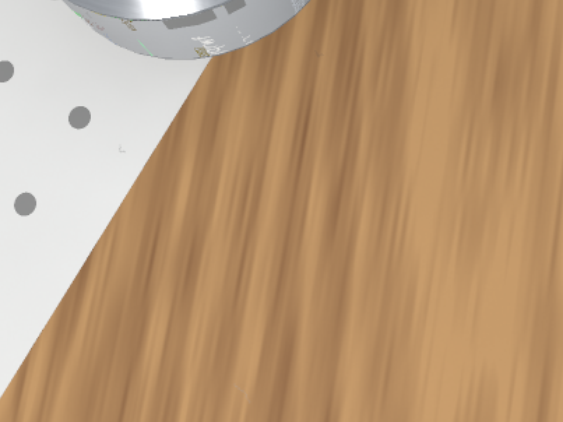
How far away from the viewer does the spot at pixel [544, 69] sit in centimetres? No need to be exact. Just the number.
19
What's the depth of the spot at pixel [415, 418] in this frame in centimetres? No need to be exact. Just the number.
18
How far into the scene is the spot at pixel [152, 329], counting from the camera in centimetres? No need to be exact. Just the number.
19
The spot at pixel [278, 306] is how far from the camera in centimetres? No need to be exact. Just the number.
19
Please compute the straight-line distance between the spot at pixel [278, 306] and the spot at pixel [359, 94]. [centimetres] No need to be exact. Just the number.
6
Where along the depth axis is the spot at pixel [410, 380], counting from the camera in centimetres? No need to be exact. Just the number.
18
